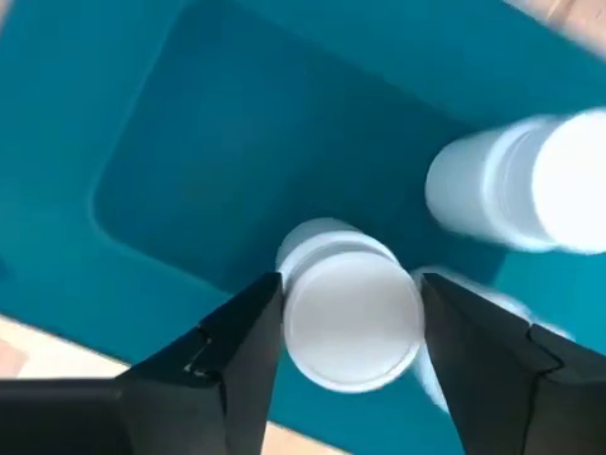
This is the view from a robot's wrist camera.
- white pill bottle pixel: (349, 315)
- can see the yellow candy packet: 0
- more remote of pixel (92, 190) and pixel (349, 367): pixel (92, 190)
